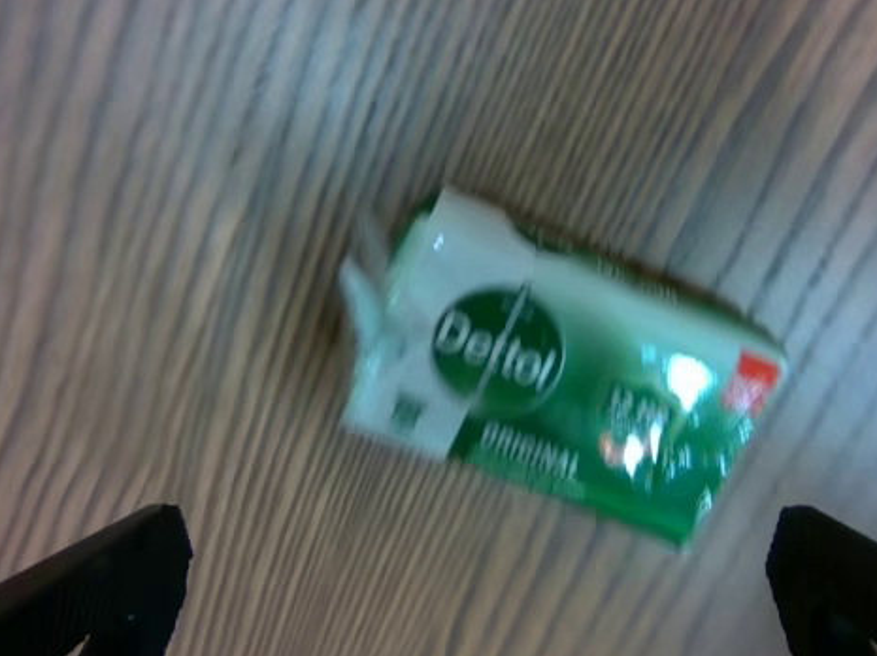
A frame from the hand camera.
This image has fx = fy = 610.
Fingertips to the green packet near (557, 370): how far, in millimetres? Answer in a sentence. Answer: The gap between the jaw tips and the green packet near (557, 370) is about 46 mm.
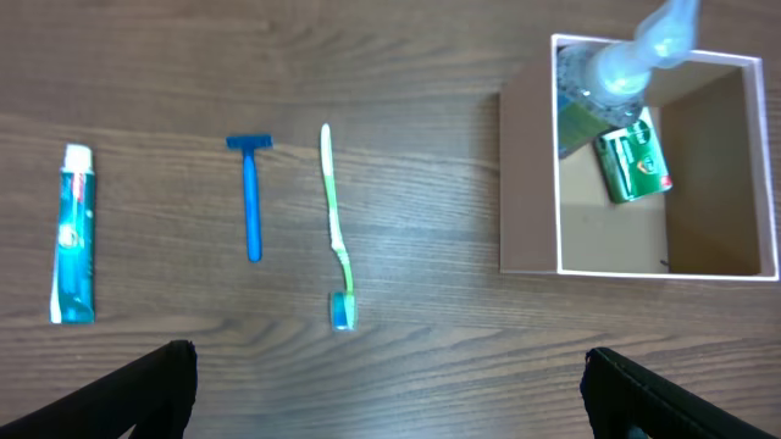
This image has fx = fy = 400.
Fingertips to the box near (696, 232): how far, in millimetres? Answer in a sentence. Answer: The gap between the jaw tips and the box near (696, 232) is about 407 mm.
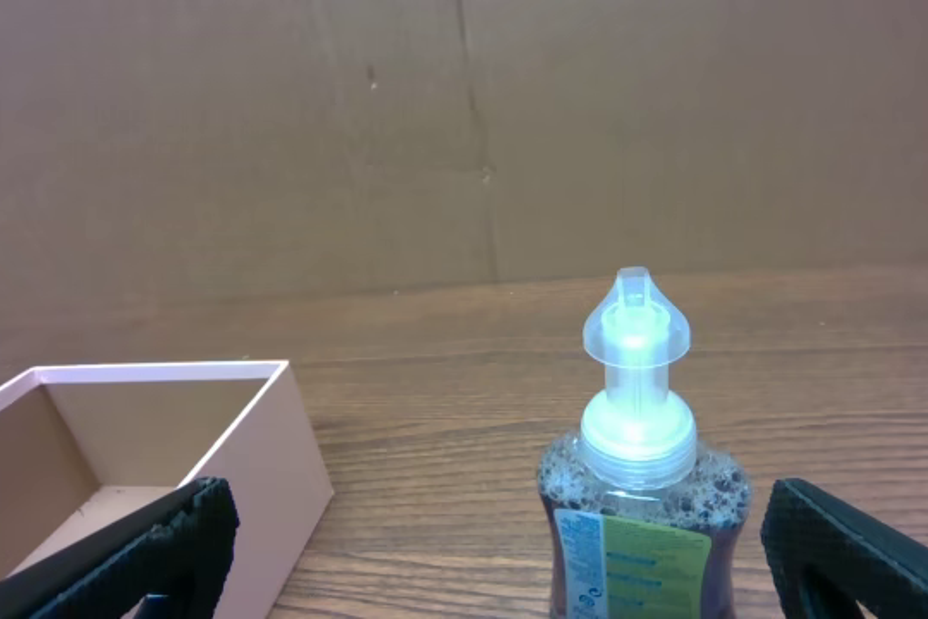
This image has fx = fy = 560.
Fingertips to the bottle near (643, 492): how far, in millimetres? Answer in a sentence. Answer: The gap between the jaw tips and the bottle near (643, 492) is about 108 mm.
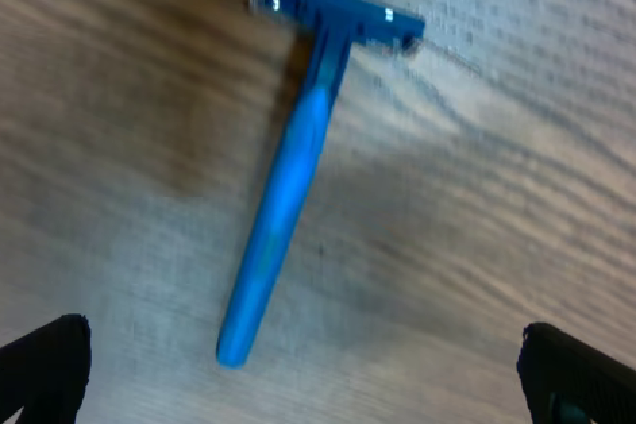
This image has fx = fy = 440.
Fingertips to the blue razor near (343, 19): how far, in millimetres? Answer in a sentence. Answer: The gap between the jaw tips and the blue razor near (343, 19) is about 75 mm.
